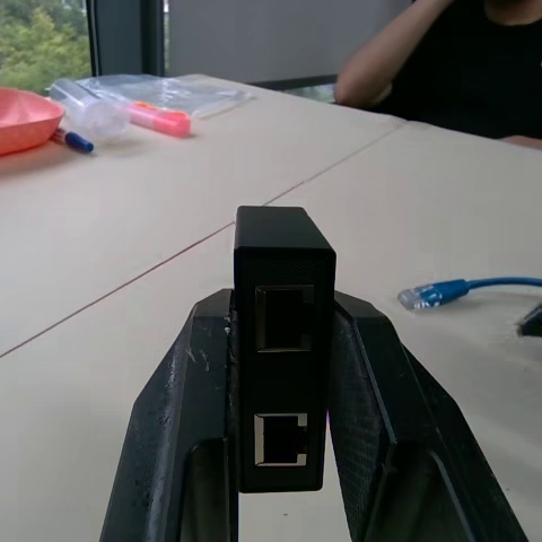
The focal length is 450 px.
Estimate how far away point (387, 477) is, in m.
0.06
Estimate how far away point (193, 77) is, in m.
0.74
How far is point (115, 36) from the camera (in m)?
0.76
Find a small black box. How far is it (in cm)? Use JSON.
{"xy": [282, 360], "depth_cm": 8.6}
